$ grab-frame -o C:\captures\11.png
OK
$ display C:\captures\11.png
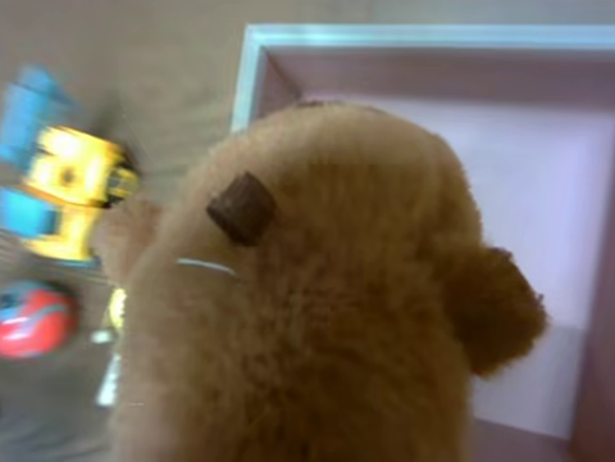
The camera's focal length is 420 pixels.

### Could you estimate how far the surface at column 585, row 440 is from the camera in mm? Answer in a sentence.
The camera sees the surface at column 585, row 440 at a depth of 220 millimeters.

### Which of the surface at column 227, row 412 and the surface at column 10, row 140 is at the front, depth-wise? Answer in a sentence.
Looking at the surface at column 227, row 412 and the surface at column 10, row 140, the camera sits closer to the surface at column 227, row 412.

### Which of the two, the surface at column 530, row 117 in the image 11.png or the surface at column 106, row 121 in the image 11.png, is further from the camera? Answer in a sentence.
Of the surface at column 530, row 117 in the image 11.png and the surface at column 106, row 121 in the image 11.png, the more distant from the viewpoint is the surface at column 106, row 121 in the image 11.png.

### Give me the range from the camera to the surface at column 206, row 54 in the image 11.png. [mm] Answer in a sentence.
The distance between the lens and the surface at column 206, row 54 in the image 11.png is 307 millimeters.

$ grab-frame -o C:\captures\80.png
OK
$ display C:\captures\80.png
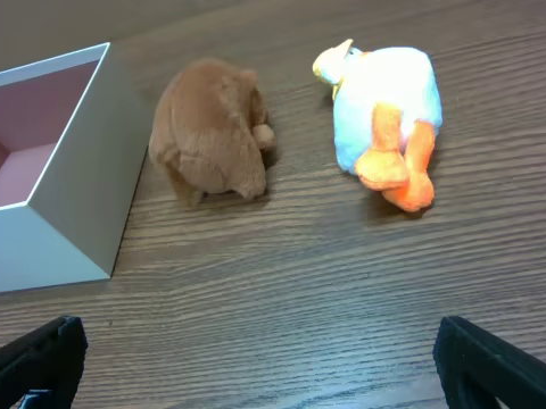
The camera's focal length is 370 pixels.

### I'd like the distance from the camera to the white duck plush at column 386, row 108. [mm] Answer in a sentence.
The range from the camera to the white duck plush at column 386, row 108 is 221 millimeters.

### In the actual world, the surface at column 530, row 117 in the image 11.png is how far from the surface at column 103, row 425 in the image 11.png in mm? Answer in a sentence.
The straight-line distance between the surface at column 530, row 117 in the image 11.png and the surface at column 103, row 425 in the image 11.png is 378 millimeters.

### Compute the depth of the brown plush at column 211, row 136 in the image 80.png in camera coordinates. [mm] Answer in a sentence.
From where the picture was taken, the brown plush at column 211, row 136 in the image 80.png is about 254 millimeters away.

